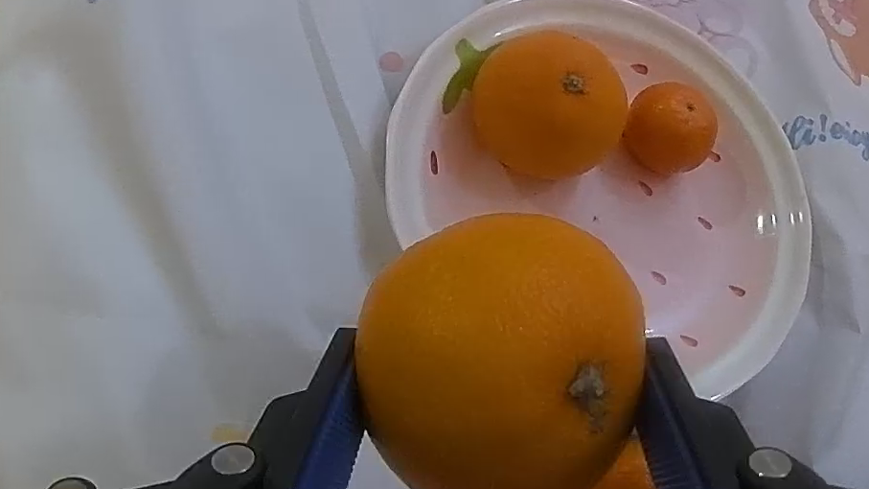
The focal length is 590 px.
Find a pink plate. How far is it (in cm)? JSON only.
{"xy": [712, 243], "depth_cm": 27.1}
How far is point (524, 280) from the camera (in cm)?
9.8
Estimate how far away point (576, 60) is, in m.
0.228
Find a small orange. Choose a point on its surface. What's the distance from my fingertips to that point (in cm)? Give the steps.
Where the fingertips would meet: at (498, 353), depth ≈ 13.1 cm
Small orange: at (674, 126), depth ≈ 25.4 cm
Ahead = object depth − fingertip depth = 25.4 − 13.1 = 12.3 cm
Right of the fingertips ≈ 7.8 cm
Down from the fingertips ≈ -6.7 cm
Straight-line distance = √(ahead² + right² + down²) = √(12.3² + 7.8² + (-6.7)²) = 16.0 cm
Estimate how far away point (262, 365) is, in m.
0.186
